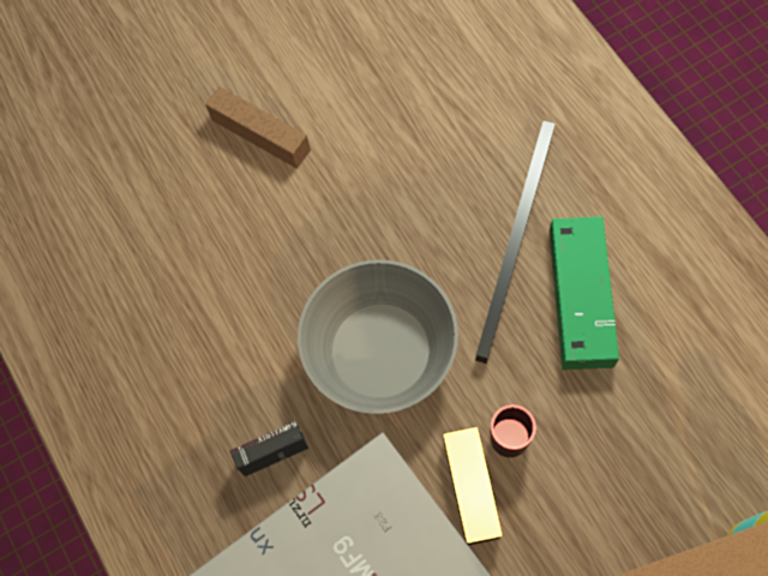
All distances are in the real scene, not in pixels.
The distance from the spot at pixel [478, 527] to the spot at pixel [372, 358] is 153mm.
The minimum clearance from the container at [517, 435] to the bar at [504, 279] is 45mm.
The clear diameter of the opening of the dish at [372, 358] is 114mm.
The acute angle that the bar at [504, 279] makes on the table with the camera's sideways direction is 73 deg.
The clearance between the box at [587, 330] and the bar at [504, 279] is 19mm.
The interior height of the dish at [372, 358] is 40mm.
